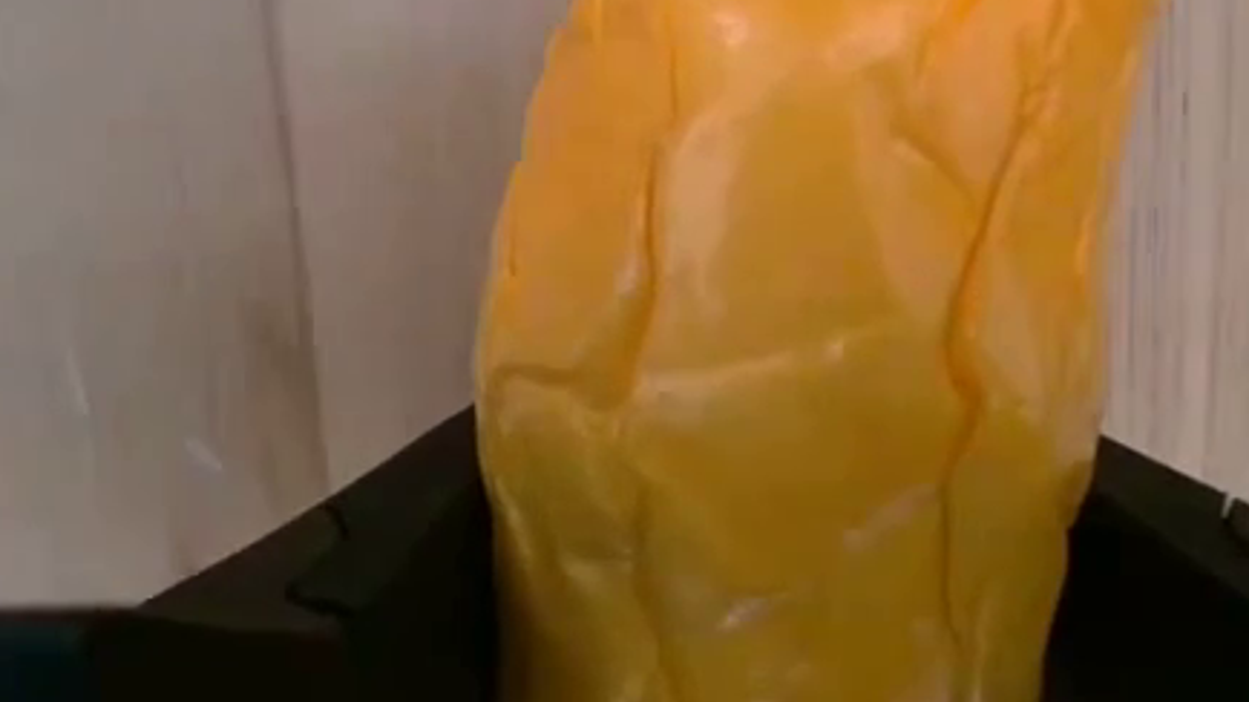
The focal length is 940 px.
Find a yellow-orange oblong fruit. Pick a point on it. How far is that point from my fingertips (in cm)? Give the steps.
Where the fingertips would meet: at (753, 436), depth ≈ 11.0 cm
Yellow-orange oblong fruit: at (821, 292), depth ≈ 6.8 cm
Ahead = object depth - fingertip depth = 6.8 - 11.0 = -4.2 cm
Right of the fingertips ≈ 0.1 cm
Down from the fingertips ≈ -1.8 cm
Distance = sqrt(ahead^2 + right^2 + down^2) = sqrt((-4.2)^2 + 0.1^2 + (-1.8)^2) = 4.6 cm
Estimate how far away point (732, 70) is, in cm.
6.8
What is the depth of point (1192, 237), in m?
0.156
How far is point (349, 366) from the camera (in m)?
0.121
